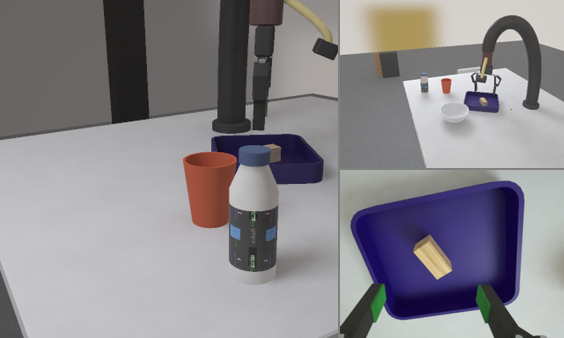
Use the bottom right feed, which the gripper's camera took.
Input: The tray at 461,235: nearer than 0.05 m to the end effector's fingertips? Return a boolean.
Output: False
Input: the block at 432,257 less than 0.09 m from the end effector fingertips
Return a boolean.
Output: True
